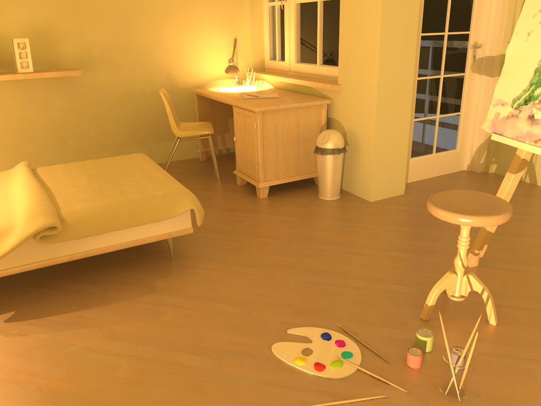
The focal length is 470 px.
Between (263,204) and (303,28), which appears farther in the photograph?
(303,28)

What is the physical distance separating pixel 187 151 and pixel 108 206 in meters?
2.50

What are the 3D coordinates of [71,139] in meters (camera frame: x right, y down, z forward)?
(-1.83, -0.58, 4.30)

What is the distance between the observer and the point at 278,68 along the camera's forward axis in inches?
184

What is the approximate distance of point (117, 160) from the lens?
10.8ft

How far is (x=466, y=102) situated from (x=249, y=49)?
2.20 m

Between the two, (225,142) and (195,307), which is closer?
(195,307)

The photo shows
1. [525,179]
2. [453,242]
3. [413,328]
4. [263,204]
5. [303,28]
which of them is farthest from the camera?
[303,28]

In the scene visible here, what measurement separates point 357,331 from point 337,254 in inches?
29.7

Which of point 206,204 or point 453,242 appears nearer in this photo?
point 453,242

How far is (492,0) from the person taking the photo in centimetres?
378

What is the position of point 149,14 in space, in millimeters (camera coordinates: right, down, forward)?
(-1112, -1733, 4298)

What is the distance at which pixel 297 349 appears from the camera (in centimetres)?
198

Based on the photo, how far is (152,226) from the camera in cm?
259

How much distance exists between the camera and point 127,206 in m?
2.47

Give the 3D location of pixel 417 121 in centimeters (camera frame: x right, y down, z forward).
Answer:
(121, -67, 386)

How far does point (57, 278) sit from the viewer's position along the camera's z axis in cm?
261

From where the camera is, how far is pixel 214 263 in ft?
8.94

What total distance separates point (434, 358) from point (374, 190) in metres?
1.82

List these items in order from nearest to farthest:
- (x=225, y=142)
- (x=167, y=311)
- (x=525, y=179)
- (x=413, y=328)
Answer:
(x=413, y=328) → (x=167, y=311) → (x=525, y=179) → (x=225, y=142)

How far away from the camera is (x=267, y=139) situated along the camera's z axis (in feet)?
11.9

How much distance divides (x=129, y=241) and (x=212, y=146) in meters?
1.69

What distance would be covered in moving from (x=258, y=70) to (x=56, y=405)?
3.91 metres
